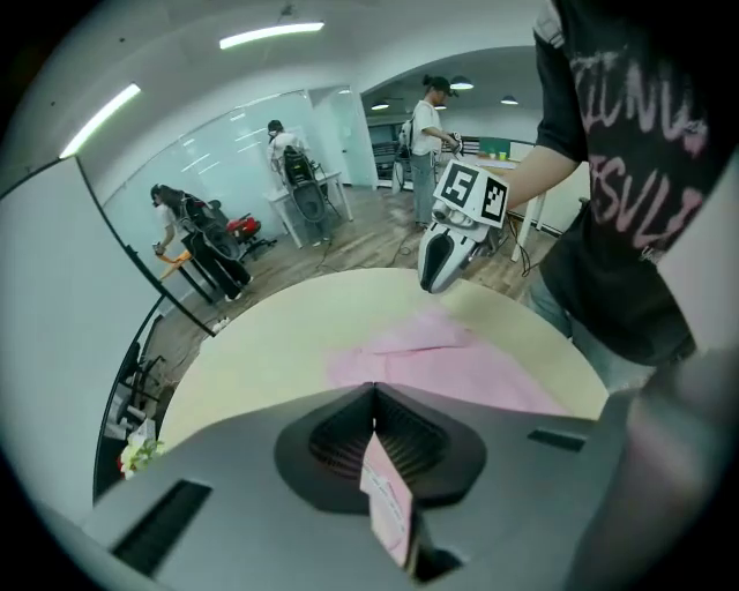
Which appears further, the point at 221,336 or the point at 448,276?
the point at 221,336

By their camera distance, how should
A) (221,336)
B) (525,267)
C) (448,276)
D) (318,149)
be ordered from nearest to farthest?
1. (448,276)
2. (221,336)
3. (525,267)
4. (318,149)

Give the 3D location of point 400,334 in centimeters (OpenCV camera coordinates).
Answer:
(5.4, 6.3, 30.0)

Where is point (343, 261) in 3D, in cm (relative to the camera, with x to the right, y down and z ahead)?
(-28.2, -40.5, 186.4)

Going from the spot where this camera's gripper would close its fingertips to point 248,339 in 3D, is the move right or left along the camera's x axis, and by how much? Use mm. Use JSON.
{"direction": "left", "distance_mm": 303}

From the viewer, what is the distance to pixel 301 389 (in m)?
0.268

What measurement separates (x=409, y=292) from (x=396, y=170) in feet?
5.619

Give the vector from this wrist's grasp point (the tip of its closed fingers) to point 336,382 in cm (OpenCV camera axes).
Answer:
(-6.1, 8.3, 15.3)

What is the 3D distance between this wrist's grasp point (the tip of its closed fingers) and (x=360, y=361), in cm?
18.0

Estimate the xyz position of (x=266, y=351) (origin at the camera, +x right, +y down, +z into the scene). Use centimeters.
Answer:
(-22.5, 11.6, 34.0)

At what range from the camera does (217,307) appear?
6.185ft

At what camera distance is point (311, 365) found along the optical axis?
296 millimetres

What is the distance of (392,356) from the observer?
0.900ft

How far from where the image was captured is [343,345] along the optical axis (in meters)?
0.310

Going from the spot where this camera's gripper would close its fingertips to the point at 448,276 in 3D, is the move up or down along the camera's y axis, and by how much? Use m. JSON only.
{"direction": "up", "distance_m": 0.087}

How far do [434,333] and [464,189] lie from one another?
224mm

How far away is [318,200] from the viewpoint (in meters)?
1.935

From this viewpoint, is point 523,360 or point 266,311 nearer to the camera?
point 523,360

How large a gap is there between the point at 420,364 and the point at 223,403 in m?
0.401

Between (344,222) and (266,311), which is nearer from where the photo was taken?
(266,311)

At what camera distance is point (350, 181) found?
146.32 inches

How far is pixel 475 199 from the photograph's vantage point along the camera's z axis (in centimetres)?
18.3

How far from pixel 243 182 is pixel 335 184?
1612 millimetres

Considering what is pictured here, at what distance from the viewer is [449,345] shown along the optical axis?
0.261 m

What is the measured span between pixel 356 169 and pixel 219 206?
283.4 centimetres

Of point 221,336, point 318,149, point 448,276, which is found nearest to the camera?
point 448,276

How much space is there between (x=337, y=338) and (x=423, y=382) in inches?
6.75
